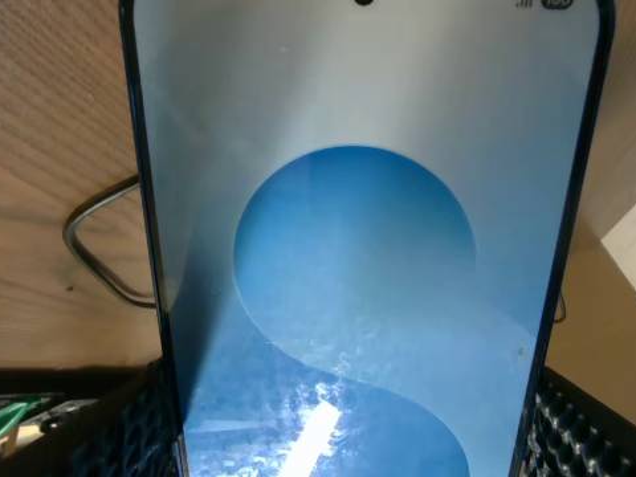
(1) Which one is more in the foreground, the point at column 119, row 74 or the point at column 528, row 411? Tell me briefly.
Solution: The closer one is the point at column 528, row 411.
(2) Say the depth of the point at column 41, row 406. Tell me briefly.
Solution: Its depth is about 41.1 centimetres.
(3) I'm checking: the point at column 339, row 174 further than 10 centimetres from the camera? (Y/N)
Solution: N.
